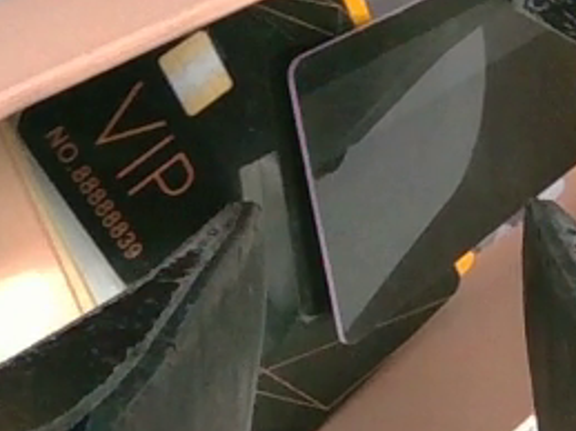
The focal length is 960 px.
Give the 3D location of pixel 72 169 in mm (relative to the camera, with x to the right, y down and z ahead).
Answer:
(-30, -7, 139)

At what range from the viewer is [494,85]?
18.6 cm

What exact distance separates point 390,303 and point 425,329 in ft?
0.060

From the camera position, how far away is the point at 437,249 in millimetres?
187

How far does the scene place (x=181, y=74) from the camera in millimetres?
142

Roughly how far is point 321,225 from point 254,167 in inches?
0.67

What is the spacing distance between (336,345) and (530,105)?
0.064 metres

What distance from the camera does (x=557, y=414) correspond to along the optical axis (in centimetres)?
11.3

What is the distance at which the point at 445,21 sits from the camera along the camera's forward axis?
172 mm

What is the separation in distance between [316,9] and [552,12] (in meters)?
0.050

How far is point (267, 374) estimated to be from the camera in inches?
6.82

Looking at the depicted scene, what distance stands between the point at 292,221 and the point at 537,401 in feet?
0.178

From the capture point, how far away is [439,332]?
19.6cm

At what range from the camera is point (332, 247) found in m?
0.168

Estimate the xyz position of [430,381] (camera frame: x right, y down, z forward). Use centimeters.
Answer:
(2.8, 3.1, 18.8)

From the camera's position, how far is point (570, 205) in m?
0.218

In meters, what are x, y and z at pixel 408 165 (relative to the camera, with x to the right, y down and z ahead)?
(0.022, -0.009, 0.175)
